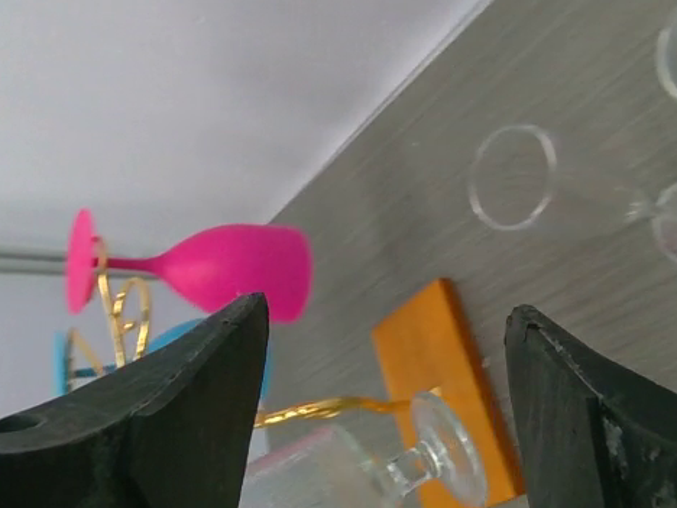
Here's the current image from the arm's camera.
the spot at (178, 67) camera distance ... 65.3 cm.
the spot at (473, 255) depth from viewpoint ... 60.0 cm.
closer: the spot at (151, 164) or the spot at (663, 466) ... The spot at (663, 466).
sensor-to-spot at (346, 126) distance ... 78.5 cm.
distance between the spot at (297, 181) and the spot at (151, 164) ... 19.4 cm.
estimated depth of the spot at (297, 181) ... 87.7 cm.
the spot at (346, 295) camera depth ... 77.3 cm.
